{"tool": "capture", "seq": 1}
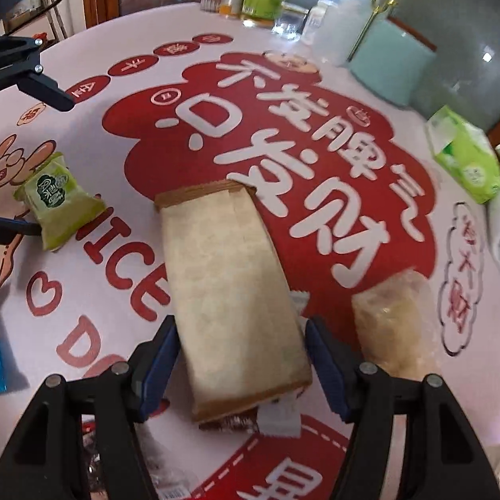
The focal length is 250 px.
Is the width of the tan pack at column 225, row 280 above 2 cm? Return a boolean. true
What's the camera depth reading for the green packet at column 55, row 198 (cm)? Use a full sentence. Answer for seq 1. The depth of the green packet at column 55, row 198 is 11.3 cm.
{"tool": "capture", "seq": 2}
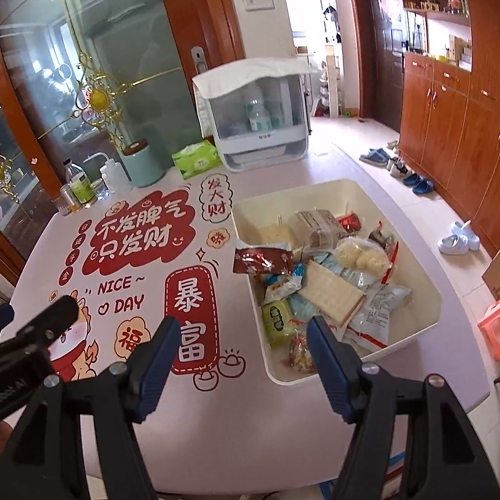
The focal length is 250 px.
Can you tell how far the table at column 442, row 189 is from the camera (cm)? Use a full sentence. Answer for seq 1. The camera sees the table at column 442, row 189 at a depth of 21.3 cm.
